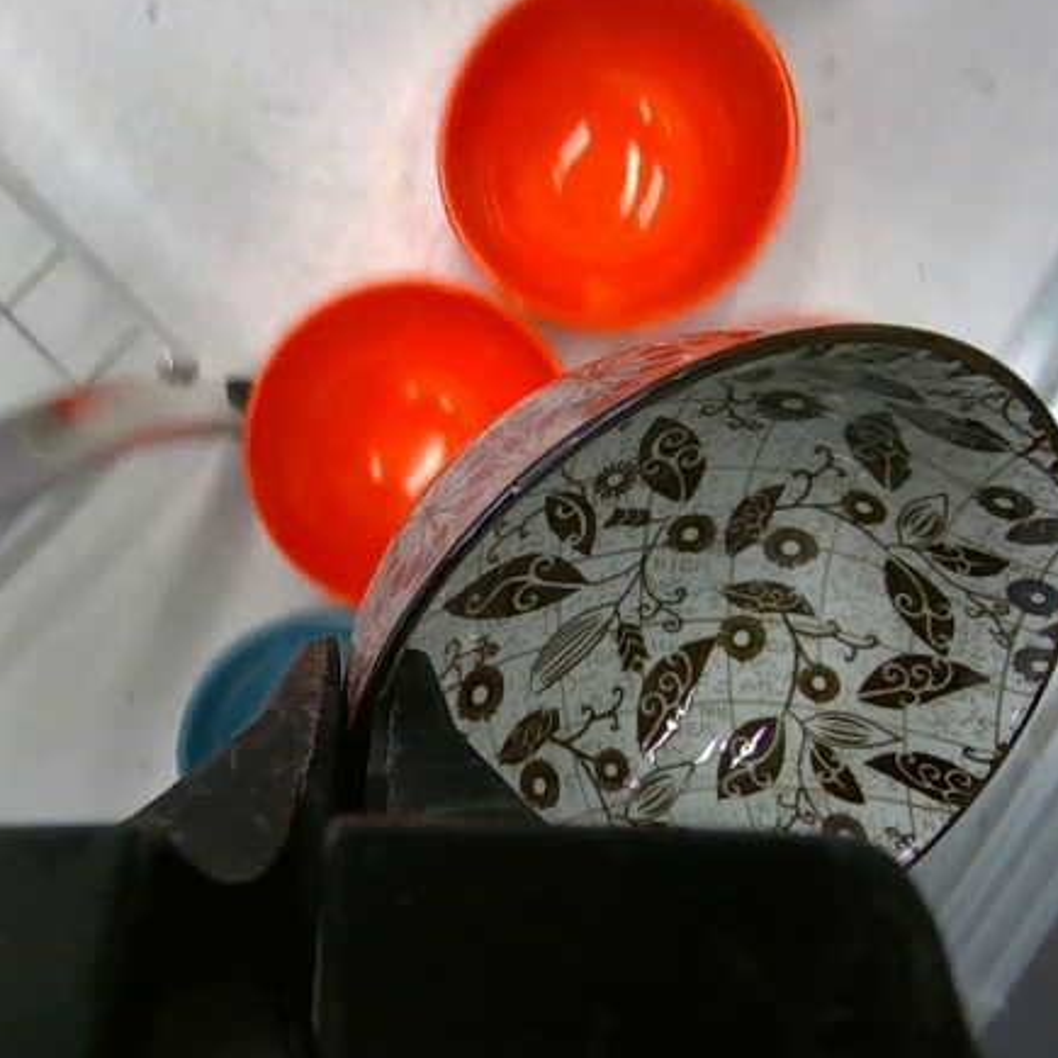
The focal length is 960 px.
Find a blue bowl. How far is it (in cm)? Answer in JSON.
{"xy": [244, 674], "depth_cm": 36.6}
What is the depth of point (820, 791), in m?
0.174
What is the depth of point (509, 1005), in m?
0.031
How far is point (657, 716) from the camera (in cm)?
18.7
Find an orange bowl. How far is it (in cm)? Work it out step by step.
Position in the image: (616, 147)
Edges: (439, 149), (796, 149)
Apparent size = 796 − 439 = 357 px
Real size ≈ 11.1 cm
Distance = focal length × real size ÷ apparent size = 960 × 11.1 ÷ 357 = 29.8 cm
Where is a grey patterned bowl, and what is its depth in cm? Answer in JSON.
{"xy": [769, 597], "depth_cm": 17.9}
